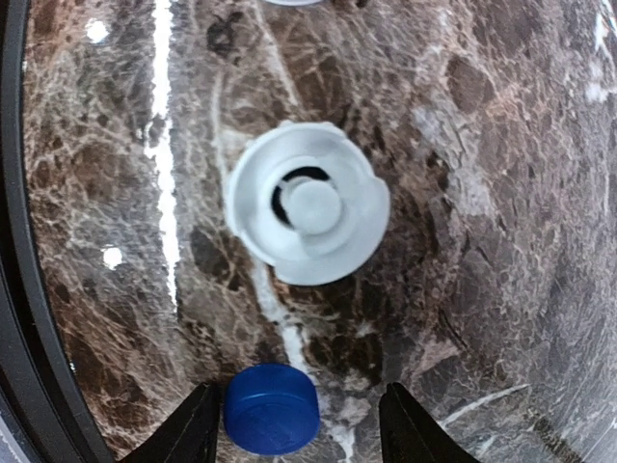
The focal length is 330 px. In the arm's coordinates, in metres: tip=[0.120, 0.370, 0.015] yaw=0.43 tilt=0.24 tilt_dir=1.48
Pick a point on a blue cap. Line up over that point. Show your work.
Blue cap: pixel (272, 408)
Spot straight below the gripper: (300, 399)
Offset right in the picture ≈ -0.010 m
Offset up in the picture ≈ 0.005 m (measured parallel to the ground, though from here the point appears below the landing spot)
Picture right, in the arm's axes = (cos(yaw), sin(yaw)) = (cos(0.43), sin(0.43)) = (0.909, 0.417)
Picture up, in the arm's axes = (-sin(yaw), cos(yaw)) = (-0.417, 0.909)
Move = offset right × picture right + offset up × picture up = -0.010 × (0.909, 0.417) + 0.005 × (-0.417, 0.909) = (-0.011, 0.000) m
Goal = tip + move = (0.120, 0.370) + (-0.011, 0.000) = (0.109, 0.370) m
Length of the move = √((-0.011)² + 0.000²) = 0.011 m
Lined up before the move (within 0.02 m)? 0.011 < 0.02, so yes
